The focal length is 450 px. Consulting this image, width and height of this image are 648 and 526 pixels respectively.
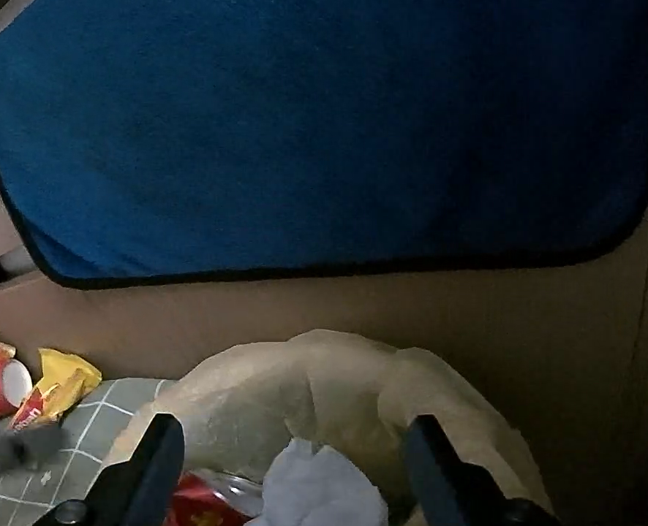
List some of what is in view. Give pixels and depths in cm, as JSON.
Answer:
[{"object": "red wrapper", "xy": [203, 523], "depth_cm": 19.3}, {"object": "white tissue", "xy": [324, 503], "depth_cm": 19.2}]

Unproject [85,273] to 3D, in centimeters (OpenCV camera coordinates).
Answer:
(-15.3, 0.5, 26.1)

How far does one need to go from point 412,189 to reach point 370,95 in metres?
0.047

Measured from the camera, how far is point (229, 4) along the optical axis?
0.160 meters

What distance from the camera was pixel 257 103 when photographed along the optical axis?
18.6 centimetres

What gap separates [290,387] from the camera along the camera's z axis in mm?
255

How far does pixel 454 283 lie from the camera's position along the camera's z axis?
0.769 ft

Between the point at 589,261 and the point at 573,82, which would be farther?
the point at 589,261

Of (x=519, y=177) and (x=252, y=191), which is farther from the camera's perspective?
(x=252, y=191)

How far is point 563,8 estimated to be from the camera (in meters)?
0.138

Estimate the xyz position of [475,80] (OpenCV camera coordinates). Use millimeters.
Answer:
(62, -75, 164)

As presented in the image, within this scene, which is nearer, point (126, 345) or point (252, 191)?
point (252, 191)

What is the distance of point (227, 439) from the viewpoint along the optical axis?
253mm

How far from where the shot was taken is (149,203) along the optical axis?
22.5 cm

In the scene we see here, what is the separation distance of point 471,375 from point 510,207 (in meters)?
0.120

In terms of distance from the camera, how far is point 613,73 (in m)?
0.147

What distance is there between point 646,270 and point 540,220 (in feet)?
0.275

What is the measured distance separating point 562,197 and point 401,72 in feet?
0.303
